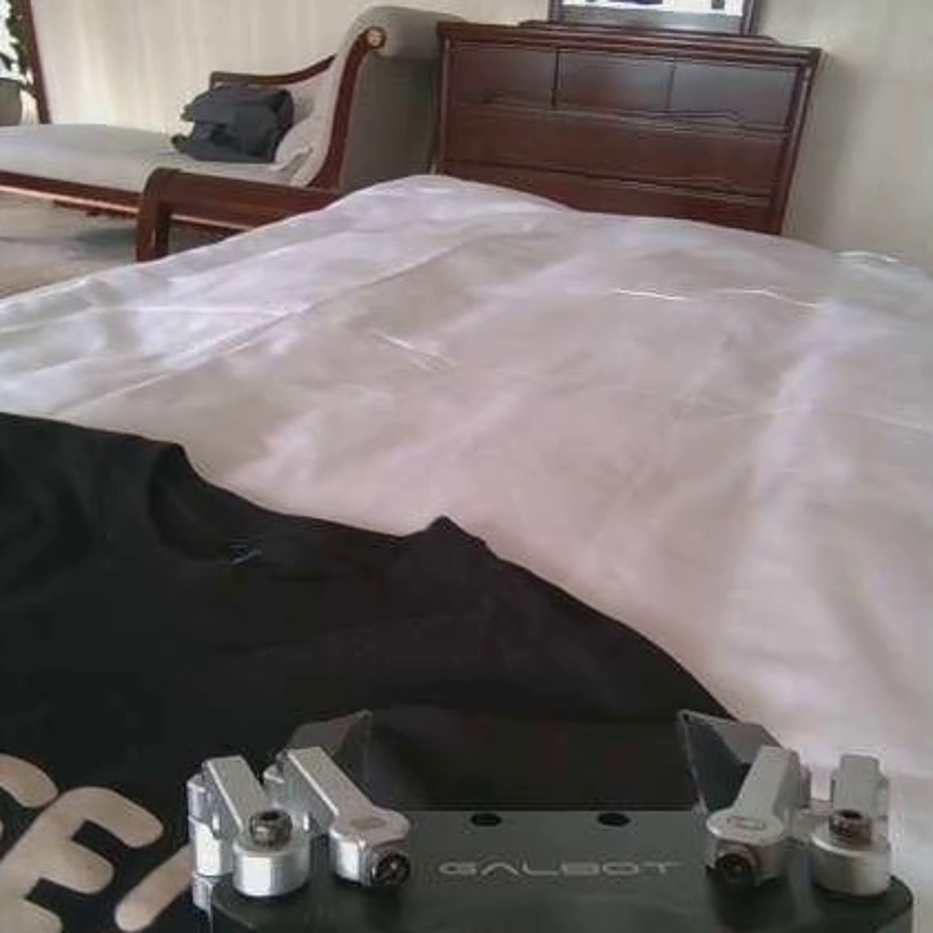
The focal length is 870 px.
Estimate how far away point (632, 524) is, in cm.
46.7
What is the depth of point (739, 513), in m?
0.49
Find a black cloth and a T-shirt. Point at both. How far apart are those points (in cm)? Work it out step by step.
Black cloth: at (242, 122), depth ~ 302.8 cm
T-shirt: at (40, 621), depth ~ 35.5 cm
Gap across the image ~ 164.1 cm
Depth gap = 302.8 - 35.5 = 267.3 cm
Total distance = sqrt(gap across the image**2 + depth gap**2) = sqrt(164.1**2 + 267.3**2) = 313.7 cm
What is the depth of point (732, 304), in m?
0.86
